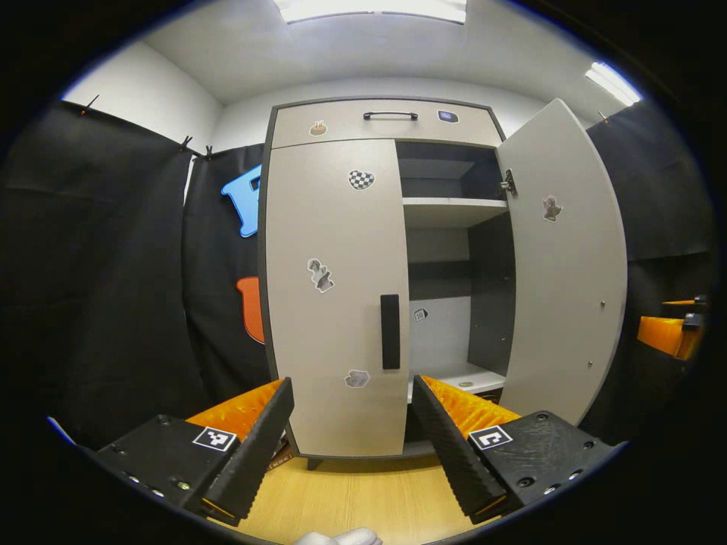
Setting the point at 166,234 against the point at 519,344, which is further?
the point at 166,234

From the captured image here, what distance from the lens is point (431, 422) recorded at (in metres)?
0.100

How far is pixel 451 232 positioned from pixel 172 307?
3.131 feet

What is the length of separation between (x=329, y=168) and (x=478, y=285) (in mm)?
491

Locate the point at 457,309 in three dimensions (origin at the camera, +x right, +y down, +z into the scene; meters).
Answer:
(0.268, 0.120, 0.648)

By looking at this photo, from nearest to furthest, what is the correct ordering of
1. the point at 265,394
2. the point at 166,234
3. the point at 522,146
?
1. the point at 265,394
2. the point at 522,146
3. the point at 166,234

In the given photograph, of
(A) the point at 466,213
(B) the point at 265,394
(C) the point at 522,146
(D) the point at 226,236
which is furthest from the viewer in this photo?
(D) the point at 226,236

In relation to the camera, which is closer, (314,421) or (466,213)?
(314,421)

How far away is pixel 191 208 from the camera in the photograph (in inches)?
29.58

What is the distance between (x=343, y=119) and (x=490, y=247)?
0.462m

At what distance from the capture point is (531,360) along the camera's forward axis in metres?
0.323

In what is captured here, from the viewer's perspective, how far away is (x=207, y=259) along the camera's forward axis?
0.768 metres

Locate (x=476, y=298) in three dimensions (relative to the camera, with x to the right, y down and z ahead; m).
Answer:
(0.309, 0.079, 0.606)

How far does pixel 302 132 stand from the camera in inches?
15.08

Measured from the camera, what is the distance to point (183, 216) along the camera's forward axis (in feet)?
2.422

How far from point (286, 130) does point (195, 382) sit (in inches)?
37.87

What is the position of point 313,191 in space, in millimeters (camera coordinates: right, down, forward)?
(-84, -156, 380)

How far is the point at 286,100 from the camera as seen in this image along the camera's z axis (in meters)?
1.161

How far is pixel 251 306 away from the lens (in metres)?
0.794

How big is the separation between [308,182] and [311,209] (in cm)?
5.7

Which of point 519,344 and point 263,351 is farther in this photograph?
point 263,351

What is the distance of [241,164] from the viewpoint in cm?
81.4

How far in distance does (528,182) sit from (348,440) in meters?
0.644
